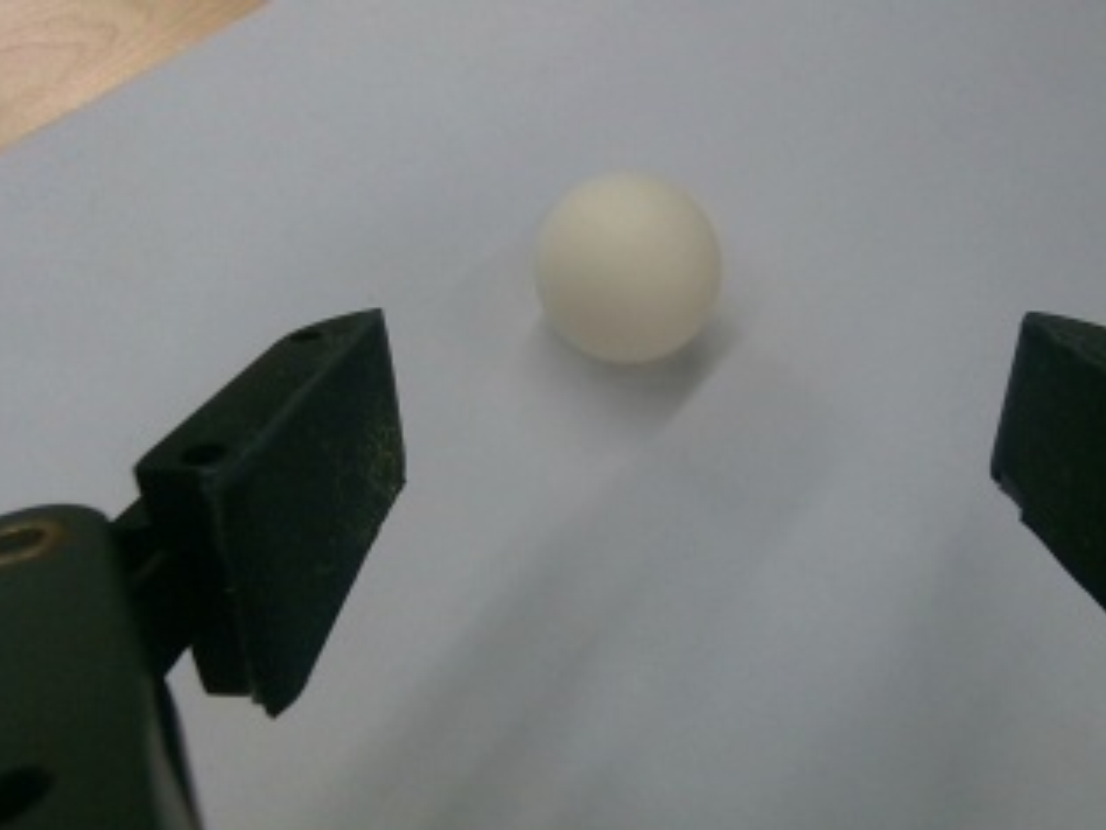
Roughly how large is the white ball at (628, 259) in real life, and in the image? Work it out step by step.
True size ~ 3.8 cm
Opposite edges: (628, 173), (628, 362)
Size in pixels = 362 - 173 = 189 px
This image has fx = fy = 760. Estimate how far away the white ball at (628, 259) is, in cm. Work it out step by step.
Distance from the camera = focal length * true size / size in pixels = 760 * 3.8 / 189 = 15.3 cm
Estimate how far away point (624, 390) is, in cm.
17.2
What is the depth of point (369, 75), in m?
0.21
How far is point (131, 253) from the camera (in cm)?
18.2
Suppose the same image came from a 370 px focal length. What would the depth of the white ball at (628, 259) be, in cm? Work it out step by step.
Distance from the camera = focal length * true size / size in pixels = 370 * 3.8 / 189 = 7.4 cm
